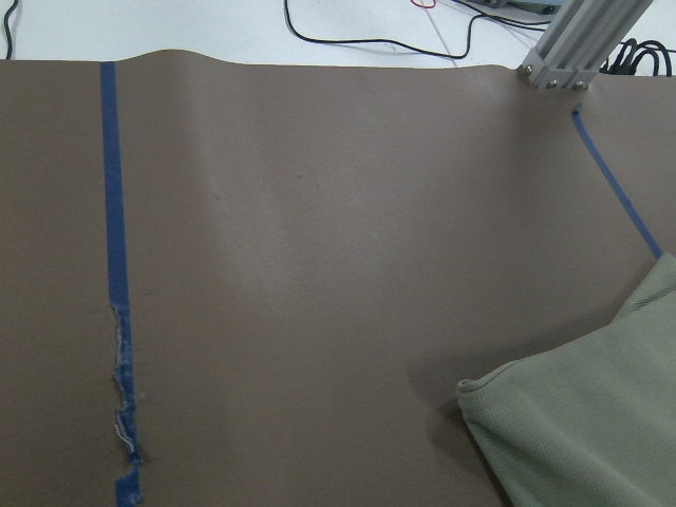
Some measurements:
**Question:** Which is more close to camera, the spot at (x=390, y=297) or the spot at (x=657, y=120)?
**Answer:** The spot at (x=390, y=297)

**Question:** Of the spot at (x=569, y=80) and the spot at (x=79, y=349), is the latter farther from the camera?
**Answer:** No

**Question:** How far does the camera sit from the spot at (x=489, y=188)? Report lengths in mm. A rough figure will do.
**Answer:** Roughly 385 mm

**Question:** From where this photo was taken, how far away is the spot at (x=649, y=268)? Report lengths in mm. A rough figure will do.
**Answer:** Roughly 380 mm

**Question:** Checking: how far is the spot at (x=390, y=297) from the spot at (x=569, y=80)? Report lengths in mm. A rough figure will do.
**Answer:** Roughly 306 mm

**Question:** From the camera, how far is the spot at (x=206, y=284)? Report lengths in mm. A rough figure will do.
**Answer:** Roughly 288 mm

